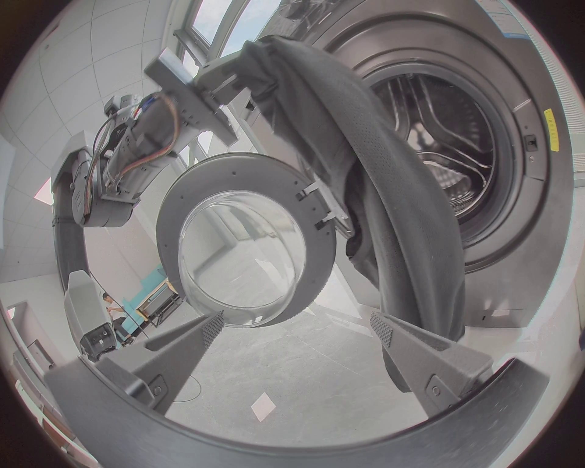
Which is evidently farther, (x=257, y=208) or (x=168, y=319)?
(x=168, y=319)

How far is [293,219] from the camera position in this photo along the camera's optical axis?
336 millimetres

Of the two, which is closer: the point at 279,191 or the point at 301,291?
the point at 279,191

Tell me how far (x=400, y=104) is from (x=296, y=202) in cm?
41.4

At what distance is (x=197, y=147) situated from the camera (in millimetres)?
2253

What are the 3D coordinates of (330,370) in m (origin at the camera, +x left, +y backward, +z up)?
(-0.123, -0.410, -0.452)

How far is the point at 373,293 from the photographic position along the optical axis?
18.51 inches

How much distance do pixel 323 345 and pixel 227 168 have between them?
2.101 ft

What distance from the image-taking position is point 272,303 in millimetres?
383

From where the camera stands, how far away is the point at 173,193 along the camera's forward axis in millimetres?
290

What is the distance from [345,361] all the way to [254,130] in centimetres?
73.7

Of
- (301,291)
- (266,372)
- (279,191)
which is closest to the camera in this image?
(279,191)

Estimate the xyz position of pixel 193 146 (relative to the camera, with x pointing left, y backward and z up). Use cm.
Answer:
(170.6, -221.2, 148.2)

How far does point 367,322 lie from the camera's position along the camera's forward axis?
1.626ft

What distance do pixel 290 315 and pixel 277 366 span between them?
1.104 feet

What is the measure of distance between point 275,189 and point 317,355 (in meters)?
0.577

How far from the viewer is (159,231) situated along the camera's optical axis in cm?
30.8

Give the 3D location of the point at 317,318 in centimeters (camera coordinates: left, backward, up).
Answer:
(-10.8, -64.2, -37.4)

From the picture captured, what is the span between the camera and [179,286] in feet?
1.161

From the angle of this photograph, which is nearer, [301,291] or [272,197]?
[272,197]

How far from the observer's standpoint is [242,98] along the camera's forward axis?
297 millimetres

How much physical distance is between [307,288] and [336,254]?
14.2 centimetres

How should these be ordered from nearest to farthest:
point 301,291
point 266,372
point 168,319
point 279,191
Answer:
point 279,191 → point 301,291 → point 266,372 → point 168,319
